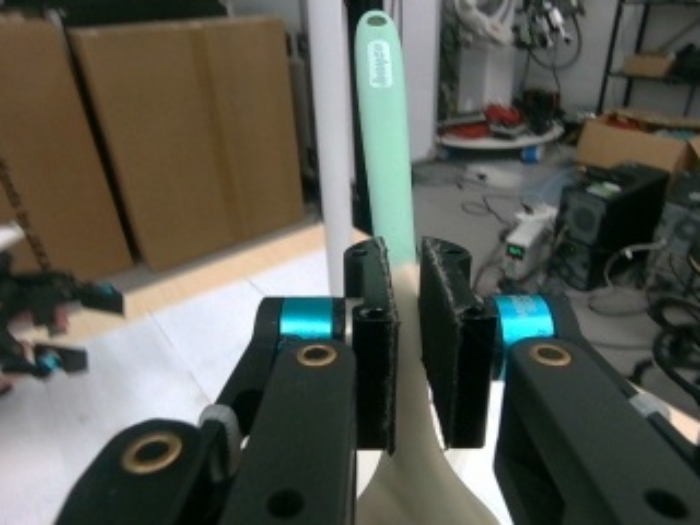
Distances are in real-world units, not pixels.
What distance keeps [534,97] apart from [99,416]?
125.37 inches

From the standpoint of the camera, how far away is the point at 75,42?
1.61 metres

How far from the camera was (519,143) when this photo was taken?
2.74 m

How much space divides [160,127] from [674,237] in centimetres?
182.6

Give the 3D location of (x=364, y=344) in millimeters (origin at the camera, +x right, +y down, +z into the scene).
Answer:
(2, 13, 76)

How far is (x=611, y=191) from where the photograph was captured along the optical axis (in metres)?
1.52

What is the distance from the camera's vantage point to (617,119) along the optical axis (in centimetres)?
244.9

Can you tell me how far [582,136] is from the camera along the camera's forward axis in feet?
8.01

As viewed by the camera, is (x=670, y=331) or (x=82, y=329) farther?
(x=670, y=331)

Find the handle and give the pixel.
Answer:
(386, 132)

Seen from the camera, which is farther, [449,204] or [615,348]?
[449,204]

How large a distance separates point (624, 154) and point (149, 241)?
220.6cm

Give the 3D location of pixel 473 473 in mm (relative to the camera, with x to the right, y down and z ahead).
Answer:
(97, 165, 370)

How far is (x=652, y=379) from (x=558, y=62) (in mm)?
2507

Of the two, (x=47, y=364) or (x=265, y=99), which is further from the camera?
(x=265, y=99)

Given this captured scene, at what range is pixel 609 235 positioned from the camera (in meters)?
1.56

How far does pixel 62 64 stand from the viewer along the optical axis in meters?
1.63

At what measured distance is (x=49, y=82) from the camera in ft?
5.33
